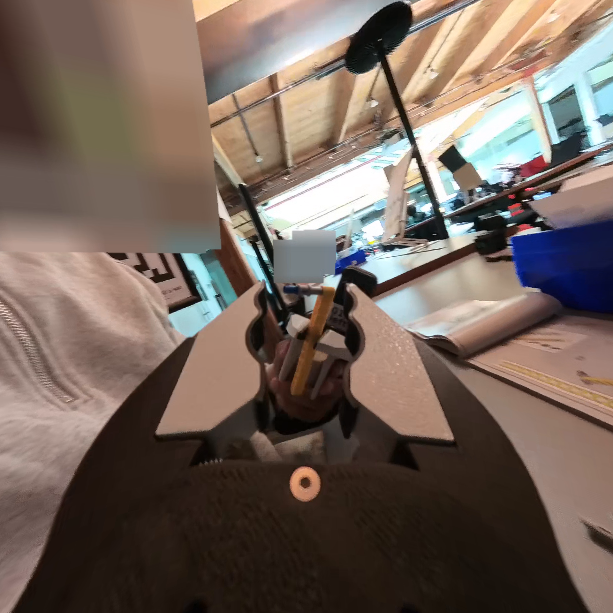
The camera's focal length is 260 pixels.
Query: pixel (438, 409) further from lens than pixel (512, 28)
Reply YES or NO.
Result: NO
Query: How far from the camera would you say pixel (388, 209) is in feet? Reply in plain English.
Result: Approximately 4.9 feet.
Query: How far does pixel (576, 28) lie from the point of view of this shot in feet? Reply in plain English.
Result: Somewhere near 15.4 feet.
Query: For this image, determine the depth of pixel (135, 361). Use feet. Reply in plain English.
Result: Looks like 0.8 feet.
